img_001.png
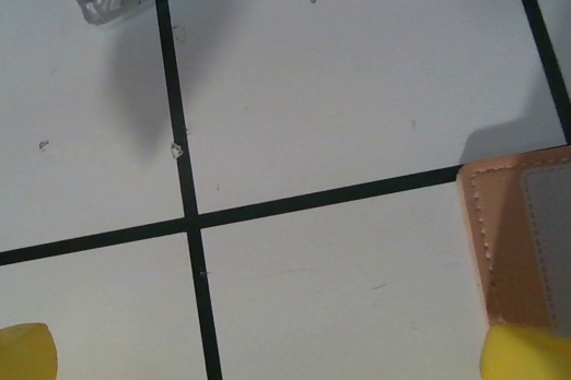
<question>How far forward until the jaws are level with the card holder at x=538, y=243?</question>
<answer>1.9 cm.</answer>
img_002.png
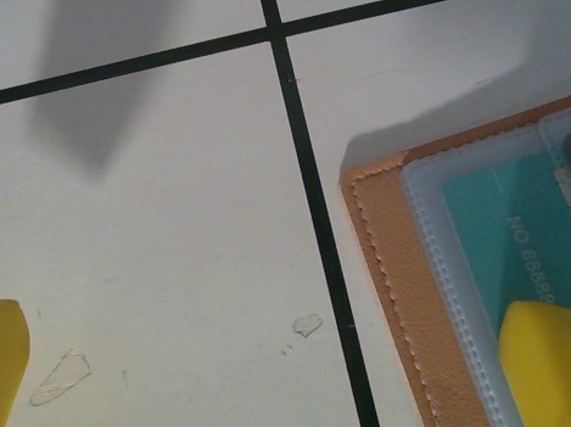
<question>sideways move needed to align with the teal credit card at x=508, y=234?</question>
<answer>5.2 cm to the right.</answer>
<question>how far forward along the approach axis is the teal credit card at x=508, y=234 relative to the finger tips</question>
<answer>1.4 cm.</answer>
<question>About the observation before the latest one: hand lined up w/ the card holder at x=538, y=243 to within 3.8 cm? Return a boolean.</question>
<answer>False</answer>
